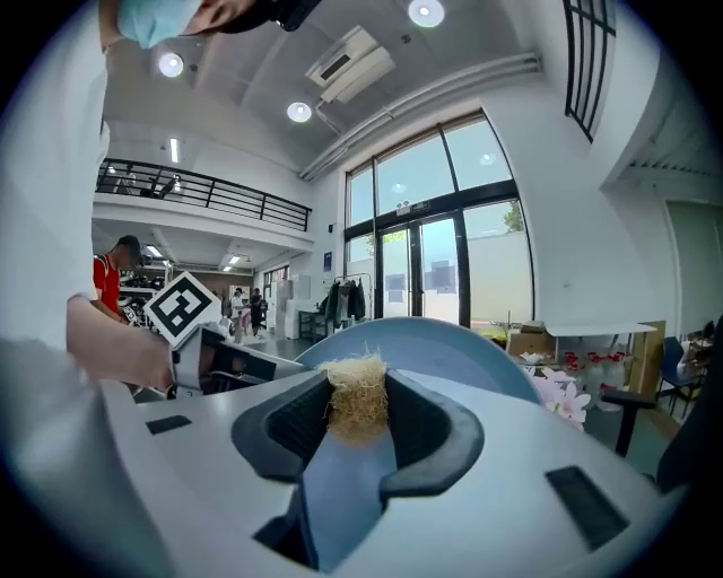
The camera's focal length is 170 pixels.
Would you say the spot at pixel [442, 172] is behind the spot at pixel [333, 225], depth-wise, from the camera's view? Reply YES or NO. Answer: NO
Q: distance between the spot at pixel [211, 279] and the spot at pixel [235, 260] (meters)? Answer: approx. 2.37 meters
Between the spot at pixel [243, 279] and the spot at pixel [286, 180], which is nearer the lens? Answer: the spot at pixel [286, 180]
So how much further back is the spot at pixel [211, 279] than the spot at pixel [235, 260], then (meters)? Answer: approx. 1.01 meters
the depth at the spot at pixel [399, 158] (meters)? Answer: approx. 3.14 meters
